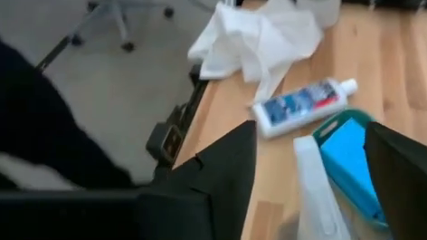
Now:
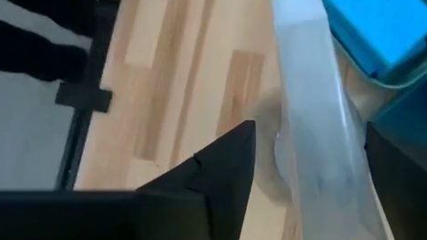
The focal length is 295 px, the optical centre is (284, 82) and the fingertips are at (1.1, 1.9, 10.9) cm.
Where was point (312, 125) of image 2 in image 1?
[317, 198]
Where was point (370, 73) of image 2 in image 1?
[371, 215]
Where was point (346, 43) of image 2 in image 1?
[347, 191]
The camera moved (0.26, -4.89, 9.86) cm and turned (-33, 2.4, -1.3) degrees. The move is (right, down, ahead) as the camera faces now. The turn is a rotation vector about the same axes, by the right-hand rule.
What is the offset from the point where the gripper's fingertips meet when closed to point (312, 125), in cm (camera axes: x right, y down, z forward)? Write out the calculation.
In image 1: (317, 198)
Lens distortion: small
Without the rotation = (317, 198) rotated by (33, -2.4, 1.3) degrees = (302, 22)
Shift in y = 22 - 125 = -103 px
Pixels from centre = 22 - 82 = -60 px
Depth = (focal length · move down - pixels from centre · move ahead) / shift = (295 · (-4.89) - (-60) · 9.86) / (-103) = (-1442.55 - (-591.6)) / (-103) = -850.95 / (-103) = 8.3 cm
Right of the camera = (x - centre x) · depth / focal length = (312 - 284) · 8.3 / 295 = 0.8 cm
Down from the camera = (y - centre y) · depth / focal length = (125 - 82) · 8.3 / 295 = 1.2 cm
Offset = (right, down, depth) - fingertips = (0.8, 1.2, 8.3) - (1.1, 1.9, 10.9) = (-0.3, -0.7, -2.6) cm
Is that point where the fingertips would close? maybe
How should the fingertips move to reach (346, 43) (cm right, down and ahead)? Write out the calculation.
In image 1: (347, 191)
Lens distortion: small
Without the rotation = (347, 191) rotated by (33, -2.4, 1.3) degrees = (331, 16)
Shift in y = 16 - 43 = -27 px
Pixels from centre = 16 - 82 = -66 px
Depth = (focal length · move down - pixels from centre · move ahead) / shift = (295 · (-4.89) - (-66) · 9.86) / (-27) = (-1442.55 - (-650.76)) / (-27) = -791.79 / (-27) = 29.3 cm
Right of the camera = (x - centre x) · depth / focal length = (346 - 284) · 29.3 / 295 = 6.2 cm
Down from the camera = (y - centre y) · depth / focal length = (43 - 82) · 29.3 / 295 = -3.9 cm
Offset = (right, down, depth) - fingertips = (6.2, -3.9, 29.3) - (1.1, 1.9, 10.9) = (5.1, -5.8, 18.4) cm
Is that point where the fingertips would close? no
